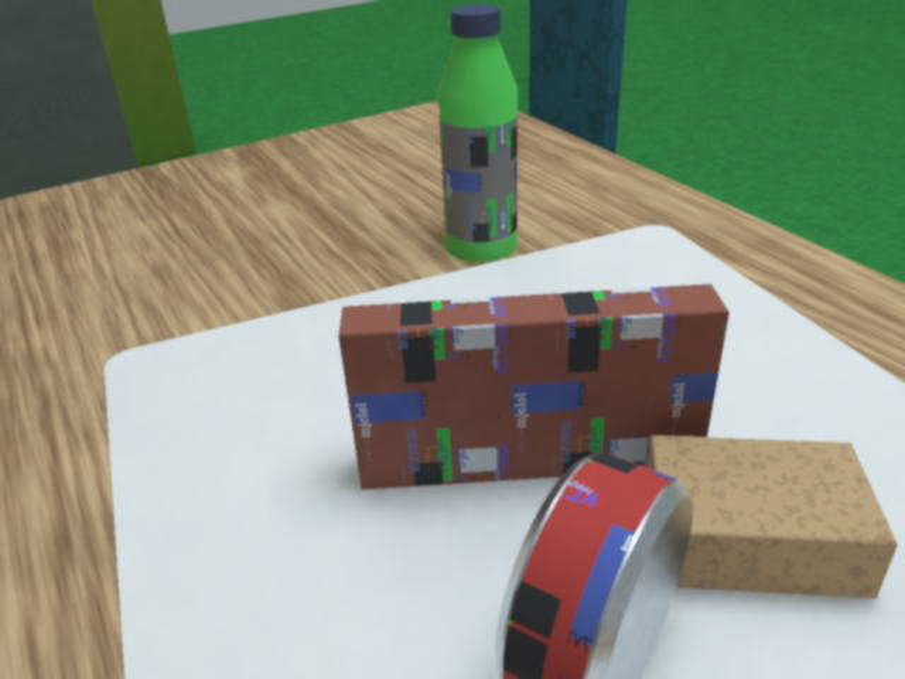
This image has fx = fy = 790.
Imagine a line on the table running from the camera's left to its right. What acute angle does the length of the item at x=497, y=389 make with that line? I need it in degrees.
3
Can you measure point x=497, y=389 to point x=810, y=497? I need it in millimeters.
129
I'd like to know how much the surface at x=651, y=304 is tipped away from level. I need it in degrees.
0
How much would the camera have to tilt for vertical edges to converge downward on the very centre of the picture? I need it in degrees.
56
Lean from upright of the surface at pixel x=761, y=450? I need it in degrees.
90
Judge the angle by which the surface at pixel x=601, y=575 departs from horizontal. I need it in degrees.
32
